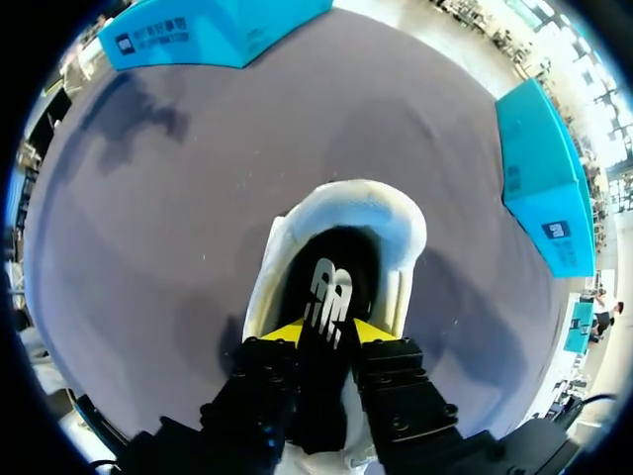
the surface at (464, 120) distance from lens (millimetres): 236
the surface at (210, 264)-the surface at (325, 171) closer to camera: surface at (210, 264)
which nearer the surface at (209, 305) vs the surface at (407, 141): surface at (209, 305)
the surface at (426, 325) z distance from camera (millimetres): 190
the surface at (440, 289) distance from lens (millimetres): 197
real distance the surface at (325, 171) to the surface at (426, 325) (millimetres): 184
distance from the surface at (210, 264) to the surface at (440, 289) (millimetres): 225
